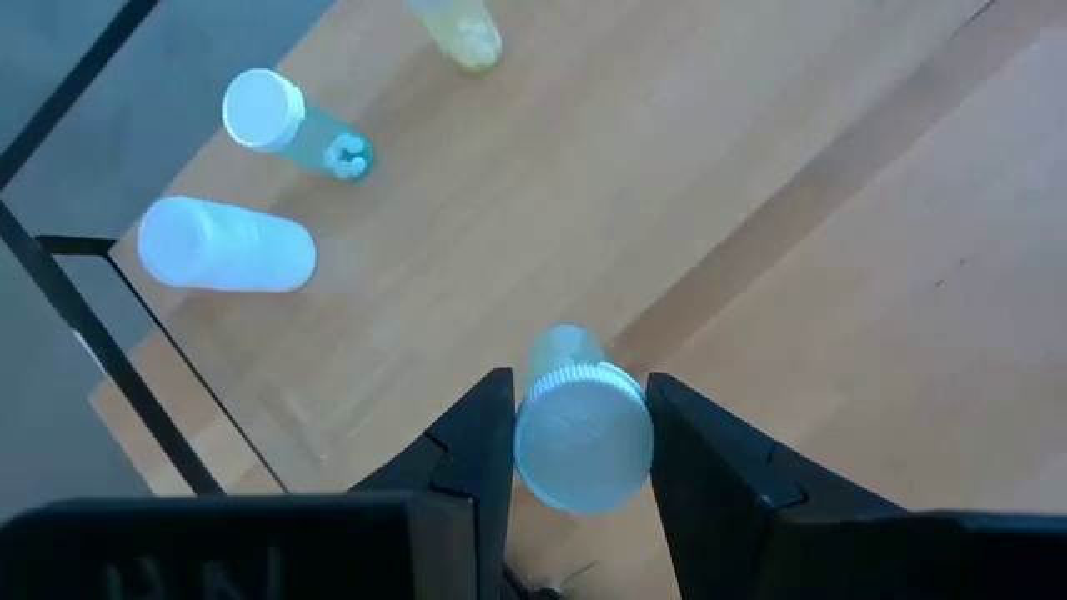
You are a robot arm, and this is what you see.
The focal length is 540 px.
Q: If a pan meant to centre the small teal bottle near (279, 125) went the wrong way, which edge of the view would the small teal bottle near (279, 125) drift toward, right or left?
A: left
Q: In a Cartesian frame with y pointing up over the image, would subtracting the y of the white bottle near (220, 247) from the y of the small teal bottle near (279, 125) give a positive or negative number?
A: positive
